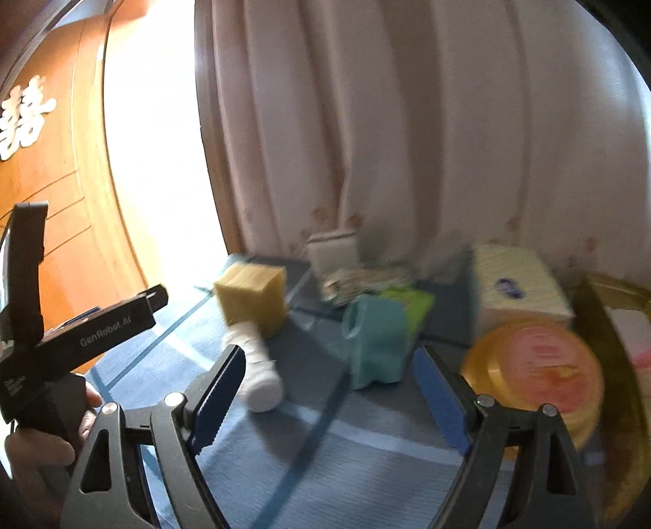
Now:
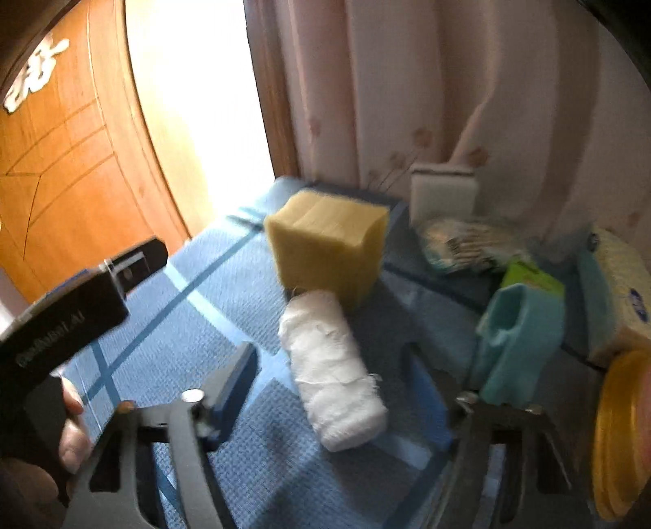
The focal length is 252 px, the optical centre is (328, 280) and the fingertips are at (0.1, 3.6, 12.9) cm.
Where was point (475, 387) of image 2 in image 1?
[349, 370]
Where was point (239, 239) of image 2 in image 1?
[200, 301]
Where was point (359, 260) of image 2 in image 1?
[264, 299]
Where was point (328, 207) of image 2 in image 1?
[249, 271]
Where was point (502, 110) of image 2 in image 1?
[363, 183]
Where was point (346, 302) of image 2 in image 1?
[264, 329]
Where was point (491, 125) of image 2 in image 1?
[357, 196]
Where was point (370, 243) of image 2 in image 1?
[271, 289]
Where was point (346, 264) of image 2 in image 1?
[257, 303]
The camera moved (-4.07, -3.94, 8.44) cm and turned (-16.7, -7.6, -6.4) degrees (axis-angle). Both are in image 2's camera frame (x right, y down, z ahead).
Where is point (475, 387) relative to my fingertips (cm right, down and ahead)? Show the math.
Same point in image 1: (349, 370)
Lens distortion: too large to triangulate
Depth by eye ~ 11.2 cm
Right of the camera ~ 8.1 cm
Down from the camera ~ 5.9 cm
Offset = (right, down, depth) - fingertips = (8.1, 5.9, 11.2) - (0.1, 3.6, 12.9) = (8.0, 2.3, -1.7) cm
Between the fingers? no
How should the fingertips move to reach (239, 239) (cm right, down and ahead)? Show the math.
Same point in image 1: (200, 301)
Lens distortion: too large to triangulate
Depth by eye ~ 22.1 cm
Right of the camera ~ -8.2 cm
Down from the camera ~ -3.7 cm
Offset = (right, down, depth) - fingertips = (-8.2, -3.7, 22.1) - (0.1, 3.6, 12.9) = (-8.3, -7.3, 9.2) cm
Between the fingers? no
